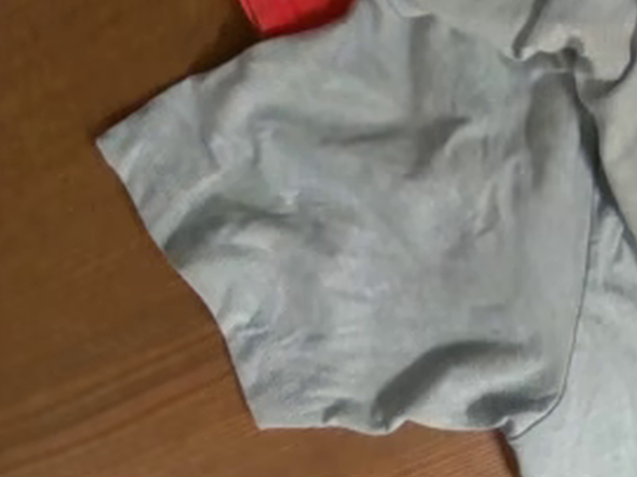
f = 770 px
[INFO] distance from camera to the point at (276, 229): 30.2 cm.
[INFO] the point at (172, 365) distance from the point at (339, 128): 12.1 cm.
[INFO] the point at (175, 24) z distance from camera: 29.4 cm.
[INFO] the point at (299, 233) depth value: 30.3 cm.
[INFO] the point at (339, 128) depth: 29.2 cm.
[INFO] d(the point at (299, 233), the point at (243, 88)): 5.9 cm.
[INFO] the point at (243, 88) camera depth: 28.8 cm.
